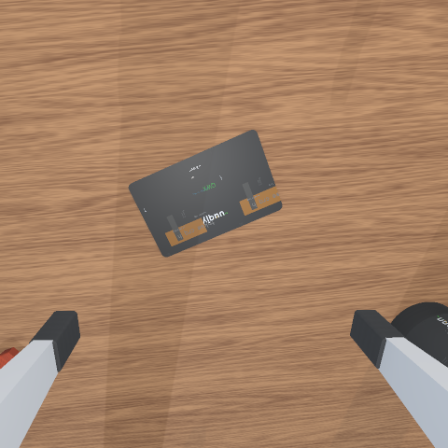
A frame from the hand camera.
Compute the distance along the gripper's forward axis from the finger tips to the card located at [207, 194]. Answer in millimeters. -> Approximately 78 mm
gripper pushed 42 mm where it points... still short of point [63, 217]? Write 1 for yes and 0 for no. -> 1
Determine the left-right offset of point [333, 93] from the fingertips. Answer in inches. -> 2.9 in to the right
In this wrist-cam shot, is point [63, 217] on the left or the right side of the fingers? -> Left
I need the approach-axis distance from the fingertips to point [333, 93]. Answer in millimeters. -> Approximately 81 mm
